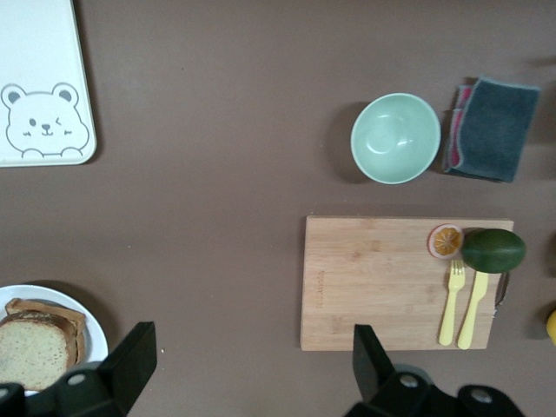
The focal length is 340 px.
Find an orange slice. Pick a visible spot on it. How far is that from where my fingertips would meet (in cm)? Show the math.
Where the fingertips would meet: pixel (257, 332), depth: about 16.4 cm
Orange slice: pixel (445, 242), depth: about 52.5 cm
Ahead = object depth - fingertip depth = 52.5 - 16.4 = 36.1 cm
Right of the fingertips: about 27.0 cm
Down from the fingertips: about -0.8 cm
Straight-line distance = sqrt(ahead^2 + right^2 + down^2) = sqrt(36.1^2 + 27.0^2 + (-0.8)^2) = 45.1 cm
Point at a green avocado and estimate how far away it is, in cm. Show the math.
Pixel: (493, 251)
Edges: (493, 228), (493, 273)
Size in pixels = 273 - 228 = 45 px
Physical size: about 6.4 cm
Distance = focal length * physical size / size in pixels = 340 * 6.4 / 45 = 48.4 cm
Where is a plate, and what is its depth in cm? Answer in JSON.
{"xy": [95, 339], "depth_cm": 54.0}
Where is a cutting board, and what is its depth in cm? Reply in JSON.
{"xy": [371, 273], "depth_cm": 53.8}
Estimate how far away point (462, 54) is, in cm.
47.4
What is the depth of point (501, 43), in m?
0.472
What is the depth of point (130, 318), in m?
0.561
